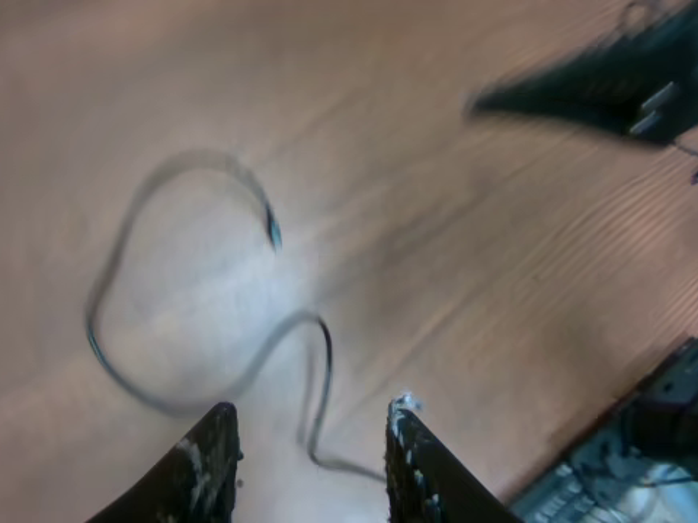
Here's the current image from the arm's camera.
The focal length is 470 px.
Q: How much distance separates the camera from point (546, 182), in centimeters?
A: 62.8 cm
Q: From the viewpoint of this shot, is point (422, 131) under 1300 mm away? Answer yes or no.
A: yes
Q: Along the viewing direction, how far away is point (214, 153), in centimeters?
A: 53.3 cm
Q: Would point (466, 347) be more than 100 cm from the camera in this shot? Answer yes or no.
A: no
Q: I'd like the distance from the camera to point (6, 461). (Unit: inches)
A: 16.4 in
